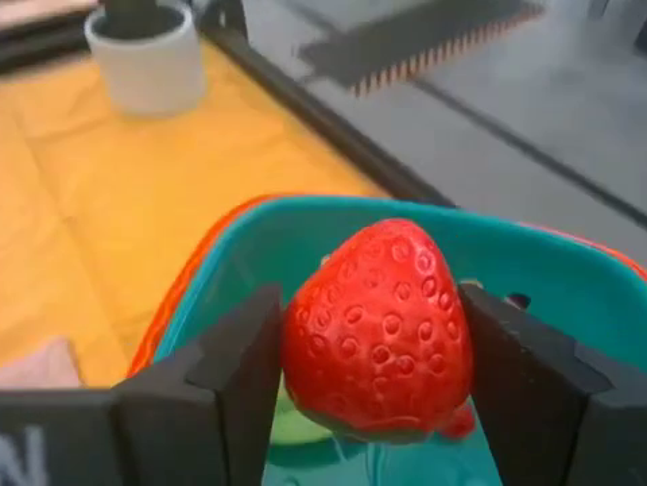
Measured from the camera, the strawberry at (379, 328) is 9 cm away.
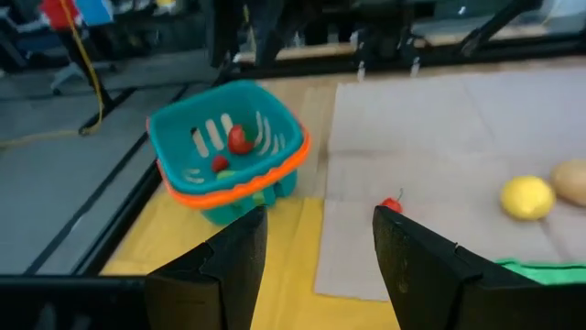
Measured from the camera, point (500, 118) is 44 cm away.
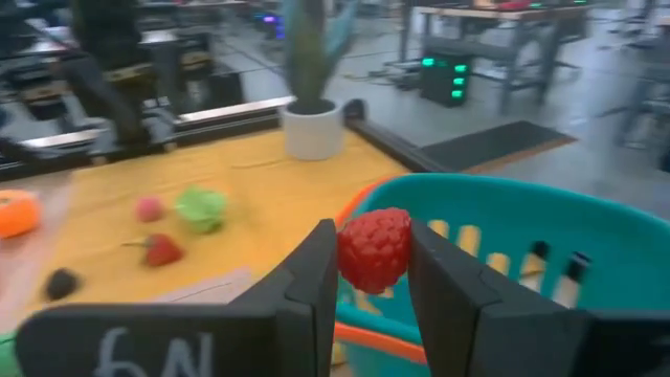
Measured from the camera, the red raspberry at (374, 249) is 10 cm away.
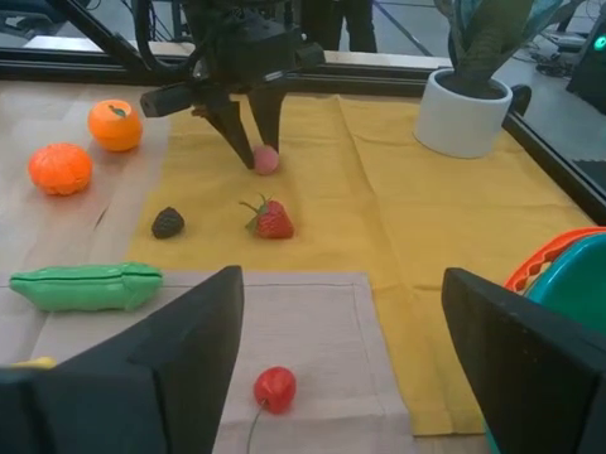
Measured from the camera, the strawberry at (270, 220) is 35 cm away.
